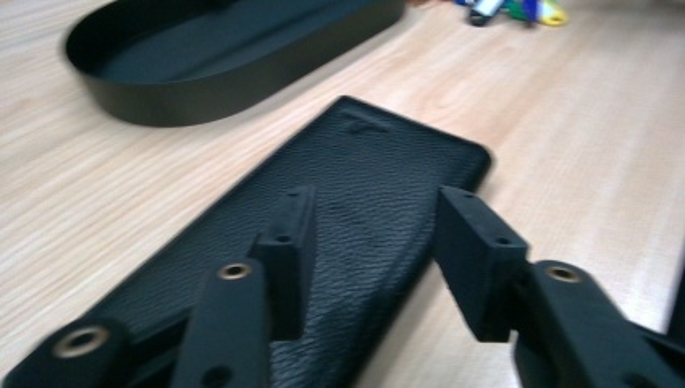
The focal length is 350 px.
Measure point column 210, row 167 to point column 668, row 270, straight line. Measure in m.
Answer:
approximately 0.225 metres
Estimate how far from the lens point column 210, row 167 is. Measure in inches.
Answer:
approximately 7.7 inches
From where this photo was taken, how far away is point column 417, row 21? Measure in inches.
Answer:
approximately 12.3 inches
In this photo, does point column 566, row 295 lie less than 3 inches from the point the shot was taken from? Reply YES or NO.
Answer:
YES
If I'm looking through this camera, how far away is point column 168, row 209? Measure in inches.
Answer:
approximately 7.0 inches
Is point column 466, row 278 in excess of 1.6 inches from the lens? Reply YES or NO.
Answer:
YES
